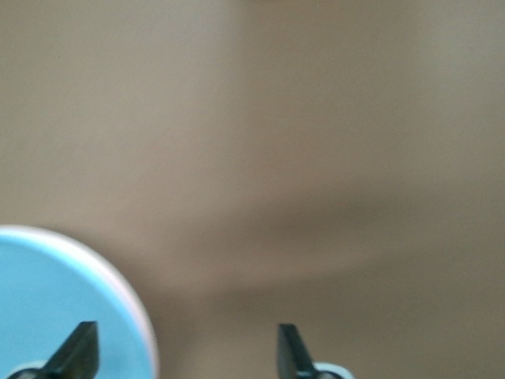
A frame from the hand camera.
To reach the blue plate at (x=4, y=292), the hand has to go left.
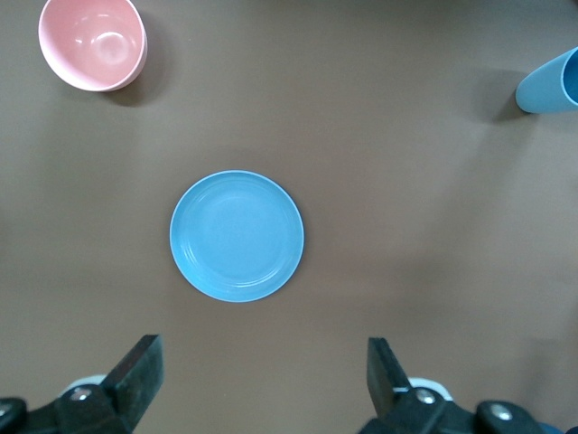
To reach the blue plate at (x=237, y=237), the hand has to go left.
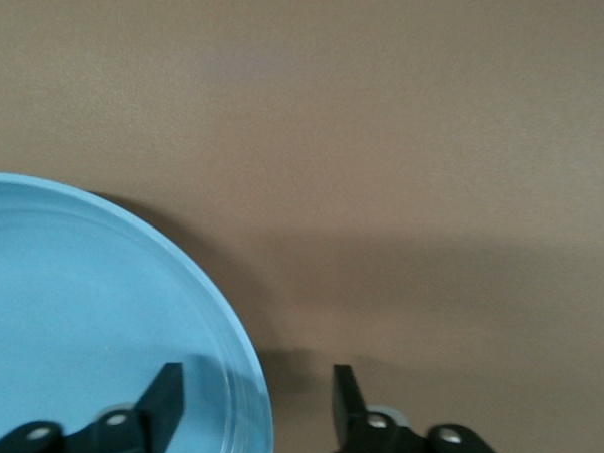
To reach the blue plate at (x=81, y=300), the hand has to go left.
